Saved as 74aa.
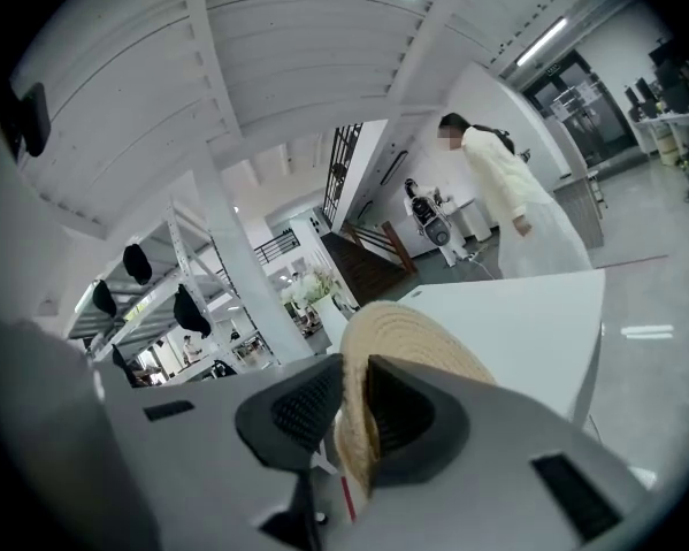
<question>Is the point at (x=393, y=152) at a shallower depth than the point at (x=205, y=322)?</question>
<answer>no</answer>
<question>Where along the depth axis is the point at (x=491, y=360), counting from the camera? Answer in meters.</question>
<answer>roughly 0.23 m</answer>
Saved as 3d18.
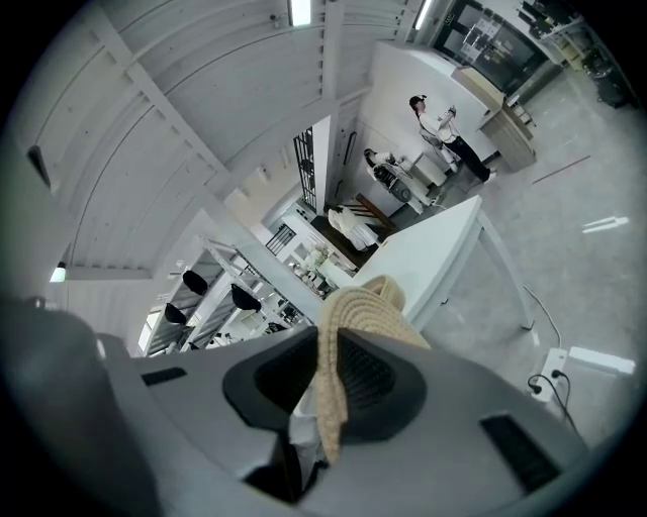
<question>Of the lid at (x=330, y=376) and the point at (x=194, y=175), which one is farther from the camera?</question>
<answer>the point at (x=194, y=175)</answer>
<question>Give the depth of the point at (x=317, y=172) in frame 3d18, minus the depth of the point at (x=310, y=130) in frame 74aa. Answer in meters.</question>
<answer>2.56 m</answer>
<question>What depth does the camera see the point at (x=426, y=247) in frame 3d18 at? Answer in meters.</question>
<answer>roughly 0.48 m</answer>
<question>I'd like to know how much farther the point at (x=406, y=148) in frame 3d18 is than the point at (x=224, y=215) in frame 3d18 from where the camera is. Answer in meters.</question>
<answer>roughly 1.18 m</answer>
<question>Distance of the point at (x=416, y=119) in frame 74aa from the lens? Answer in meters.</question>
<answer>roughly 2.30 m</answer>
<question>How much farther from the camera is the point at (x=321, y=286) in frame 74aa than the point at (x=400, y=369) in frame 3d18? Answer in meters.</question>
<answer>0.51 m</answer>
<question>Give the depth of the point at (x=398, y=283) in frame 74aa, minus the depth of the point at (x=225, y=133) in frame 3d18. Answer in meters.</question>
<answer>2.20 m</answer>
